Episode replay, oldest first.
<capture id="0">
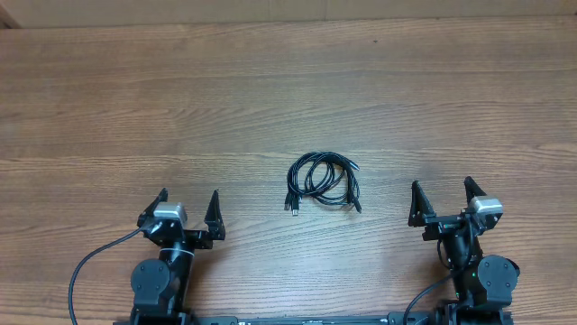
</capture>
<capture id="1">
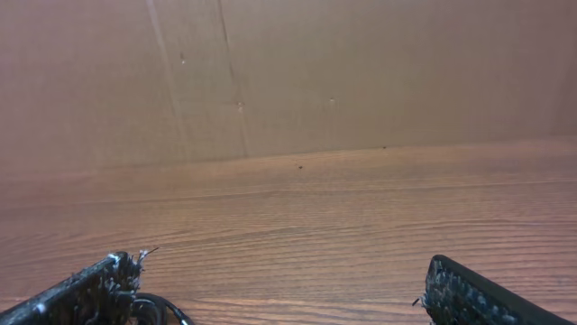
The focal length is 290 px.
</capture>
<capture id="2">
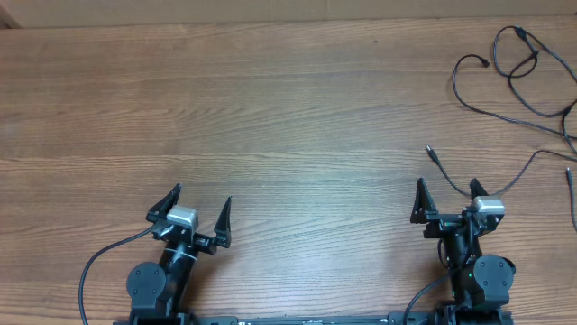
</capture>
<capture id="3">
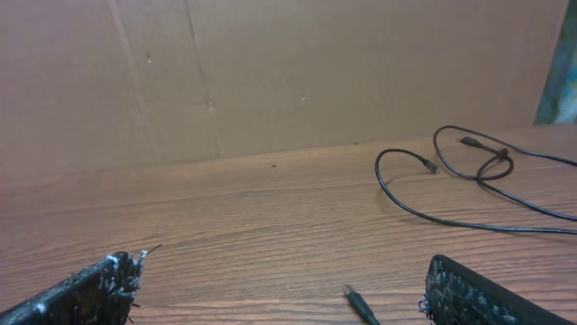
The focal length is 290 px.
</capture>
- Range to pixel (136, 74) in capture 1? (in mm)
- 615mm
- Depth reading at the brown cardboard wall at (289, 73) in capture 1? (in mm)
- 579mm
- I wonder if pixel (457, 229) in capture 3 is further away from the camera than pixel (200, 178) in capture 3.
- No
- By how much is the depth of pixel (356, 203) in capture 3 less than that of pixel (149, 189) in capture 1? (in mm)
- 143mm
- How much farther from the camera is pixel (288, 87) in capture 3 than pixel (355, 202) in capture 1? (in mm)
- 138mm
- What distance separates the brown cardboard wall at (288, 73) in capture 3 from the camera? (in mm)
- 575mm
